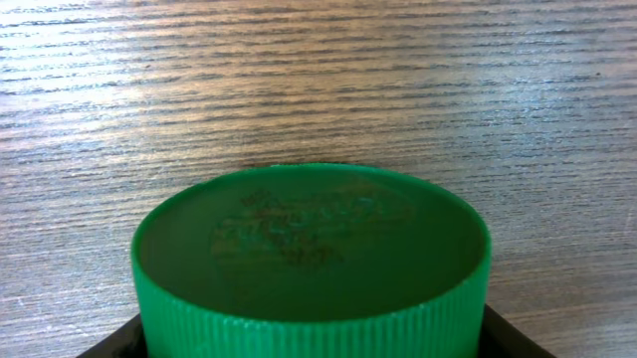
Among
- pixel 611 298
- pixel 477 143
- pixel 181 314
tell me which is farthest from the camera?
pixel 611 298

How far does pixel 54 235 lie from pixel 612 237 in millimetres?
192

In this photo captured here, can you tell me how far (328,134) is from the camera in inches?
3.79

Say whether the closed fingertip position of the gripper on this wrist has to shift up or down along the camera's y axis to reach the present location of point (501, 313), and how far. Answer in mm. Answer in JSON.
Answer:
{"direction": "down", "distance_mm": 19}

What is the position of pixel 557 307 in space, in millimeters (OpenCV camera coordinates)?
(96, 51, 128)

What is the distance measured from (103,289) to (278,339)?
0.087 m

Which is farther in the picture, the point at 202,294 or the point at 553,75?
the point at 553,75

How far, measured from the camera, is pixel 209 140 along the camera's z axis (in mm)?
93

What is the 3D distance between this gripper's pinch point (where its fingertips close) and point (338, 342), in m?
0.048

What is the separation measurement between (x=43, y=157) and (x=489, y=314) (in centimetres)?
12.0

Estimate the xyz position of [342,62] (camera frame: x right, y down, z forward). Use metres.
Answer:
(0.007, -0.033, 0.090)

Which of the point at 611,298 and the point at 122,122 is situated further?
the point at 611,298

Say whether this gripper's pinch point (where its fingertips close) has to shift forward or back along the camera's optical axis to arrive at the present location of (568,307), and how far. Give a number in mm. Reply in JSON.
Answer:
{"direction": "forward", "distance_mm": 34}

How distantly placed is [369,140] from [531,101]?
5.3 cm

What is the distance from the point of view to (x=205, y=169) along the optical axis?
9.5 cm

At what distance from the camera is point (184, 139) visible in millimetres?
92

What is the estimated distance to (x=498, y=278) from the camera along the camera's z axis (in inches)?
4.72

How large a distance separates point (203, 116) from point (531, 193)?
0.361ft

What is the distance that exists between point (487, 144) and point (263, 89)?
2.83 inches

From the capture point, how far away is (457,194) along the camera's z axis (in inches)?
4.22

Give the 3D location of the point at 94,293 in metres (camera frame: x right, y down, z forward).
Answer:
(-0.073, 0.037, 0.104)

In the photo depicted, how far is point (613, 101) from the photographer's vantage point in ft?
0.337

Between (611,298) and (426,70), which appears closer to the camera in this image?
(426,70)

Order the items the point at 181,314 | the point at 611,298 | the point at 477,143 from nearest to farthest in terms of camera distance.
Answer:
the point at 181,314 < the point at 477,143 < the point at 611,298

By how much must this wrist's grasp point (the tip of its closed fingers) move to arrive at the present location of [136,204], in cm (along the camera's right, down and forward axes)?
(-5.4, -2.6, 0.1)

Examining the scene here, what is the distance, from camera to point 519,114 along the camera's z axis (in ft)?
0.330

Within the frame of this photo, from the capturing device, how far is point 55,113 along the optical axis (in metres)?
0.086
